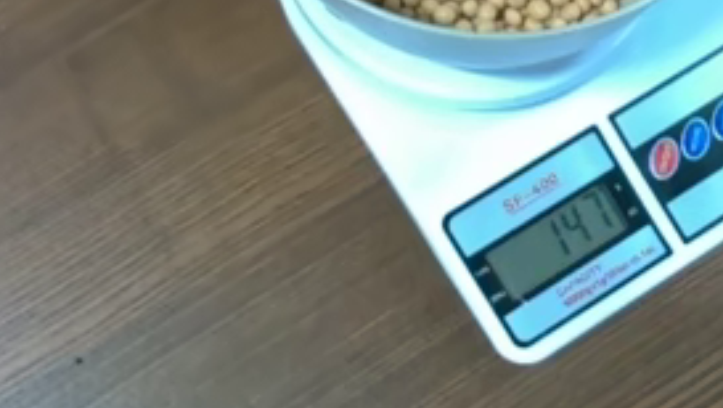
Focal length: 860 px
Operator: what is distance of the grey display seen at x=557, y=237 to the camera
Robot: approximately 30.5 centimetres
Operator: Tell me: the spot at x=342, y=139 or the spot at x=549, y=38, which is nearer the camera?
Robot: the spot at x=549, y=38
Operator: Estimate how far from the lens the spot at x=80, y=390 is.
Robot: approximately 32.7 centimetres
Operator: Tell me if the spot at x=358, y=189 is beyond 10 centimetres from the camera.
Robot: yes
